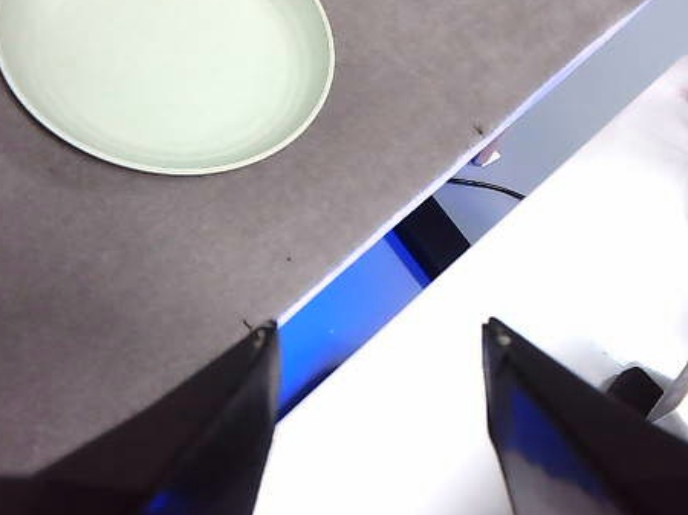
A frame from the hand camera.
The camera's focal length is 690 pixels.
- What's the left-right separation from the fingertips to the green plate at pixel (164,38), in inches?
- 5.5 inches to the left
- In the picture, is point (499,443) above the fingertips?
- no
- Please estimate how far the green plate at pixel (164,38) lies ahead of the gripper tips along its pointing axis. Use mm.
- approx. 338 millimetres
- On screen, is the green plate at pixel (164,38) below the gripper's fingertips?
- no
